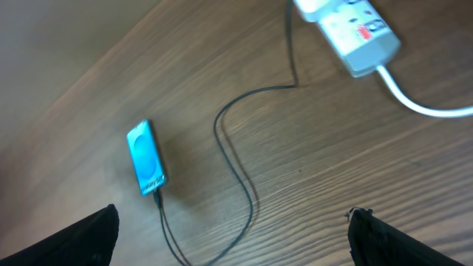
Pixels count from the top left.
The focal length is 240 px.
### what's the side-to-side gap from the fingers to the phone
It's 6.8 in left.

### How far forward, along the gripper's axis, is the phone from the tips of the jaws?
About 13.1 in.

